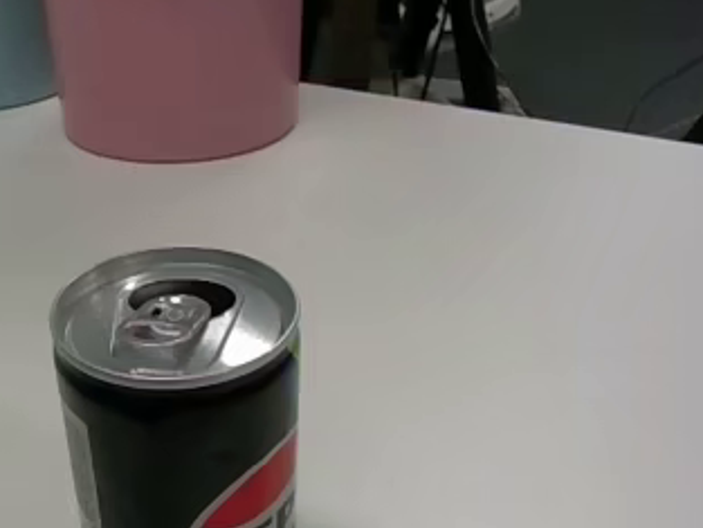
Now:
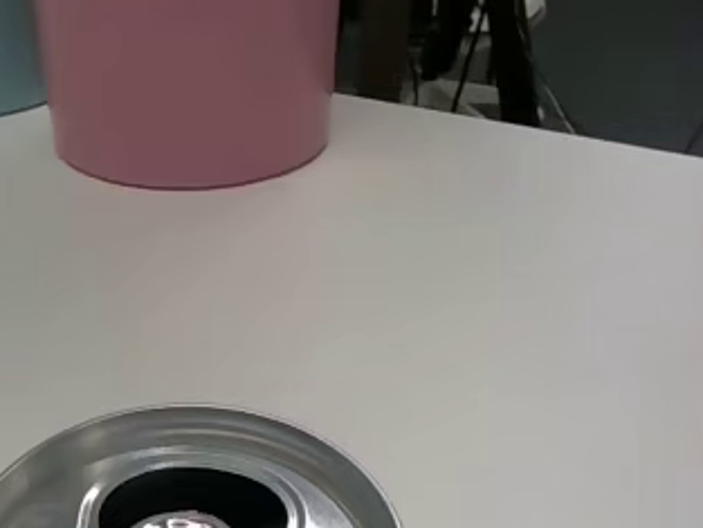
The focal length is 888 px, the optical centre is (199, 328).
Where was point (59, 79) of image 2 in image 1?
[68, 76]
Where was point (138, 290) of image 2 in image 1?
[139, 240]
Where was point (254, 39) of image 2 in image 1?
[230, 37]
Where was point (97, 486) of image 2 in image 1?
[129, 286]
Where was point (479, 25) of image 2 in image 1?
[443, 24]
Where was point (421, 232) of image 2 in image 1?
[369, 192]
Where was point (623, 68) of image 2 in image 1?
[599, 63]
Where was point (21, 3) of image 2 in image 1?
[33, 10]
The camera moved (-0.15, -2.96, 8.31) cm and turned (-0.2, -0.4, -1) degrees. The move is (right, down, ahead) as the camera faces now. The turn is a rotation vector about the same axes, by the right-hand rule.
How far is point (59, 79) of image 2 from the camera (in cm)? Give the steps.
Same point in image 1: (68, 76)
Lens distortion: small
Without the rotation = (68, 76) rotated by (0.2, 0.4, 1) degrees = (79, 71)
Parallax in x = 79 - 59 = 20 px
Pixels from centre = 79 - 199 = -120 px
Depth = (focal length * move right - pixels from centre * move ahead) / parallax = (888 * (-0.15) - (-120) * 8.31) / 20 = (-133.2 - (-997.2)) / 20 = 864 / 20 = 43.2 cm
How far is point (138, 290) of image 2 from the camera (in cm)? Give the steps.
Same point in image 1: (139, 240)
Lens distortion: small
Without the rotation = (139, 240) rotated by (0.2, 0.4, 1) degrees = (147, 236)
Parallax in y = 236 - 290 = -54 px
Pixels from centre = 236 - 328 = -92 px
Depth = (focal length * move down - pixels from centre * move ahead) / parallax = (888 * (-2.96) - (-92) * 8.31) / (-54) = (-2628.48 - (-764.52)) / (-54) = -1863.96 / (-54) = 34.5 cm
